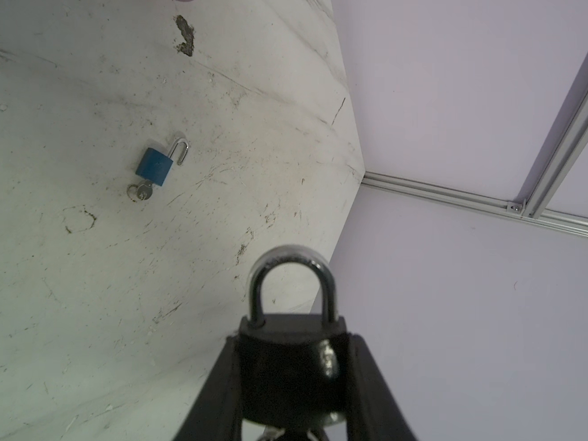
From where the picture was taken, the black padlock at (292, 349) is about 3.3 in away.
The black padlock at (292, 349) is roughly 1.2 in across.
